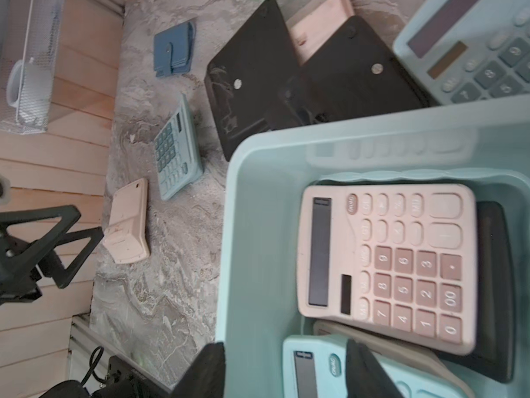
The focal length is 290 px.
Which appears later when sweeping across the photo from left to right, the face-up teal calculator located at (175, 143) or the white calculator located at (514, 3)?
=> the white calculator
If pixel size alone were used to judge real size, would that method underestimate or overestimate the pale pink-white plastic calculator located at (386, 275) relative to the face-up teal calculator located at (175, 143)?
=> overestimate
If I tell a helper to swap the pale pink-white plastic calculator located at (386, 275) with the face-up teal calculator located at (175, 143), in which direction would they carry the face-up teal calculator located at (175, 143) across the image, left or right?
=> right
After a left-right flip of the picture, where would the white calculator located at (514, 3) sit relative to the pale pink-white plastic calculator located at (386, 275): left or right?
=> left
